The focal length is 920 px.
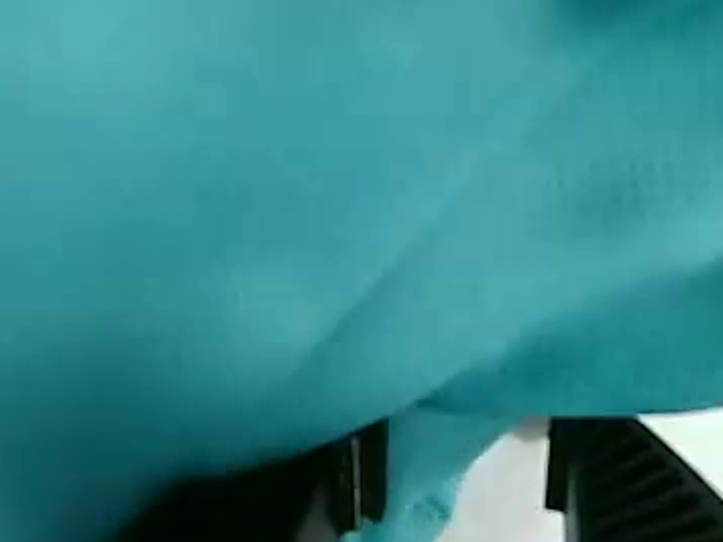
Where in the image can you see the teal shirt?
[383, 94]

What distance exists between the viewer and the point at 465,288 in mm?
111

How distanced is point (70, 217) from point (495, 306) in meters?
0.051

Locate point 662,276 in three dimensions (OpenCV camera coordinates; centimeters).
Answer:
(3.7, 0.1, 11.1)

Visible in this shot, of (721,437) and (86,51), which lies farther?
(721,437)

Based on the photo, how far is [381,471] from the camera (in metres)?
0.124

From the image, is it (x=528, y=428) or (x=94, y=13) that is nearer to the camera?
(x=94, y=13)

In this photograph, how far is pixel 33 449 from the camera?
0.381 feet

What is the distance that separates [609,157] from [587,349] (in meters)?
0.025

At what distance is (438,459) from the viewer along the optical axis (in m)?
0.125

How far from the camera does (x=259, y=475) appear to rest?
112 mm

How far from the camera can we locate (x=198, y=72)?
0.100 metres

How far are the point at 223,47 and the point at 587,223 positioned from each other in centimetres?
4.6

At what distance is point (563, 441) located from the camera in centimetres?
11.5

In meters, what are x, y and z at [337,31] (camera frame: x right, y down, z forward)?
(-0.003, -0.026, 0.100)

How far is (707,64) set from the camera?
10.3 centimetres
